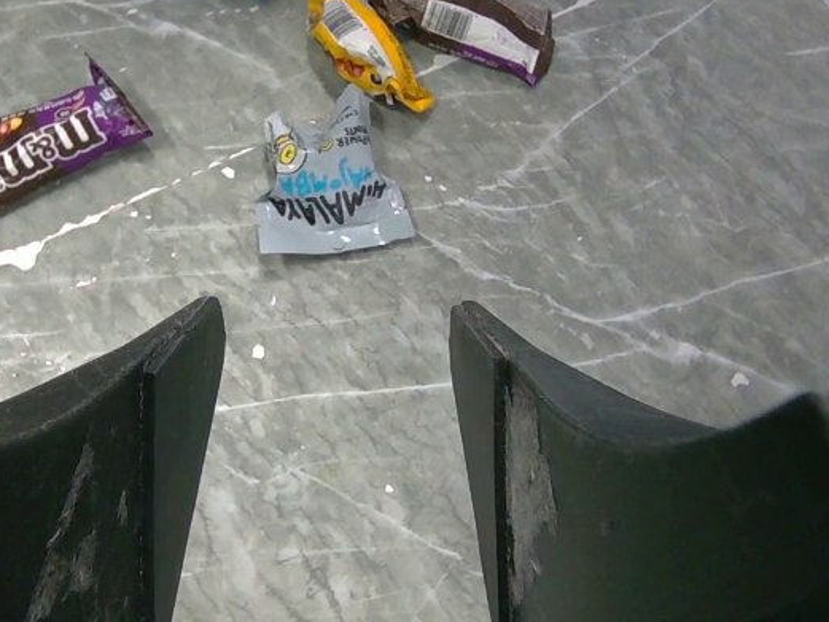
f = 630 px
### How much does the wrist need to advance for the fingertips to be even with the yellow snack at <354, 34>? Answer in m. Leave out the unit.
0.252

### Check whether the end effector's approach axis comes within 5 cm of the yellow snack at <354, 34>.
nope

